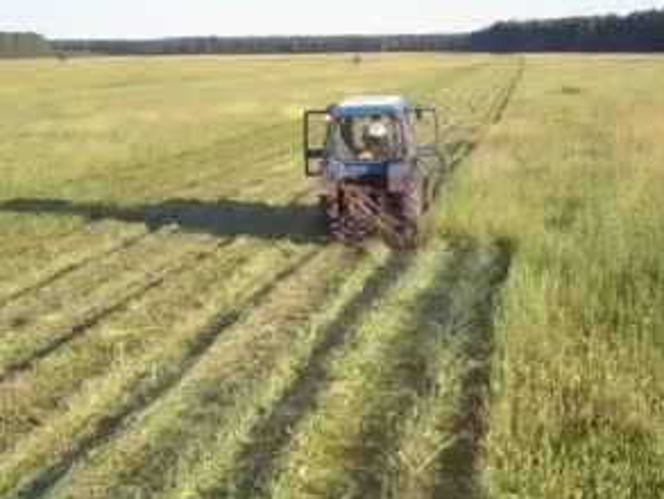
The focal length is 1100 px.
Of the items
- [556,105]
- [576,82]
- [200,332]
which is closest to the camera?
[200,332]

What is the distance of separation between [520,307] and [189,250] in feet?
15.0

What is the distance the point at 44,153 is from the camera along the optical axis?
73.6ft

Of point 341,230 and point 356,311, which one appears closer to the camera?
point 356,311

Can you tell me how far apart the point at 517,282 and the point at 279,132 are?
18.7 meters

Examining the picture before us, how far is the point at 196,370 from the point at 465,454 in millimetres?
2258

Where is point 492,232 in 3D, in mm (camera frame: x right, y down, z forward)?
(1749, -185, 11869)

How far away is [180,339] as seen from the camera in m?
8.18

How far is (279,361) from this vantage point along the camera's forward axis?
741cm

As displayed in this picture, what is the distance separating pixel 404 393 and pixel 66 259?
562 centimetres

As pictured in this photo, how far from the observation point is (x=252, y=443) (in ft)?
19.8

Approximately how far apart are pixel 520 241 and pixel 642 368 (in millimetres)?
4672

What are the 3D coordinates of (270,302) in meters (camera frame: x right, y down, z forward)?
(-0.51, 0.44, 9.23)

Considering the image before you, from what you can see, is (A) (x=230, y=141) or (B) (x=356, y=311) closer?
(B) (x=356, y=311)

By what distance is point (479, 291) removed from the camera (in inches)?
369

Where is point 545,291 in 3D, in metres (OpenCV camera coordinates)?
(1.68, 0.33, 8.58)

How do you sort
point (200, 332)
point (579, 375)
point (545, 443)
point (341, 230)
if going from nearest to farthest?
point (545, 443)
point (579, 375)
point (200, 332)
point (341, 230)

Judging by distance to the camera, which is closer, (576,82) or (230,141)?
(230,141)

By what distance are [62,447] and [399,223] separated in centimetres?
618

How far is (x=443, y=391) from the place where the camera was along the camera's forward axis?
6649mm

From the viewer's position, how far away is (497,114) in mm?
30920

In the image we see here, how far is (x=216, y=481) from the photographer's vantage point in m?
5.51

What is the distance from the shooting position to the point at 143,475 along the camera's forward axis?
5613 millimetres
